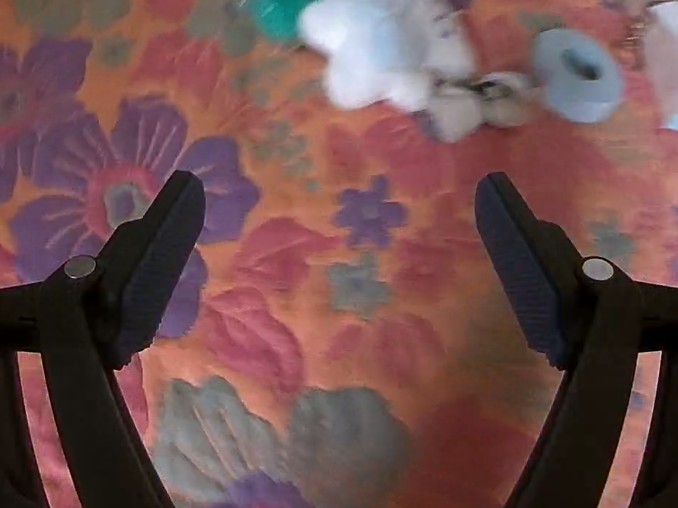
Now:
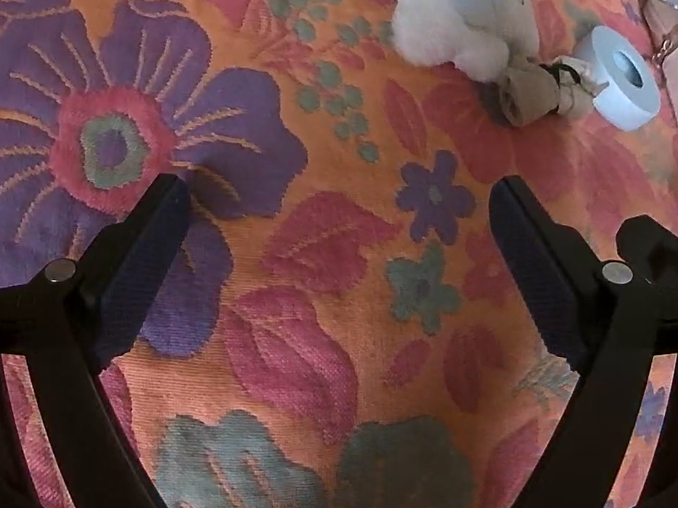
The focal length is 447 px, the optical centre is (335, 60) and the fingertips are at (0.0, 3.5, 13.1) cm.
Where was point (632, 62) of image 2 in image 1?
[583, 58]
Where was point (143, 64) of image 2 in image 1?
[141, 145]
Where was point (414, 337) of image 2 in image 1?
[350, 322]
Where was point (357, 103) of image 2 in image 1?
[302, 148]
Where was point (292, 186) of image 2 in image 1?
[250, 216]
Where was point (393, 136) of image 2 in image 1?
[332, 169]
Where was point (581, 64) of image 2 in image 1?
[511, 76]
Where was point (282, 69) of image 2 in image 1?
[242, 131]
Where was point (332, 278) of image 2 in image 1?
[281, 280]
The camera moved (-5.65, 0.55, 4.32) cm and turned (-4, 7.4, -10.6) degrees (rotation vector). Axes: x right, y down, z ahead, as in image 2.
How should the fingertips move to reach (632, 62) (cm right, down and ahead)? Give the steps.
Same point in image 1: (583, 58)
Lens distortion: too large to triangulate
Depth ~ 23.8 cm
Right of the camera ~ 18.9 cm
Down from the camera ~ 0.2 cm
Offset = (right, down, depth) - fingertips = (18.9, 0.2, 23.8) - (0.0, 3.5, 13.1) = (18.9, -3.3, 10.7) cm
Between the fingers? no
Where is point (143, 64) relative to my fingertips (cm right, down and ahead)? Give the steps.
Same point in image 1: (141, 145)
Lens distortion: too large to triangulate
Depth ~ 13.9 cm
Right of the camera ~ -6.4 cm
Down from the camera ~ 0.2 cm
Offset = (right, down, depth) - fingertips = (-6.4, 0.2, 13.9) - (0.0, 3.5, 13.1) = (-6.4, -3.3, 0.8) cm
Between the fingers? no
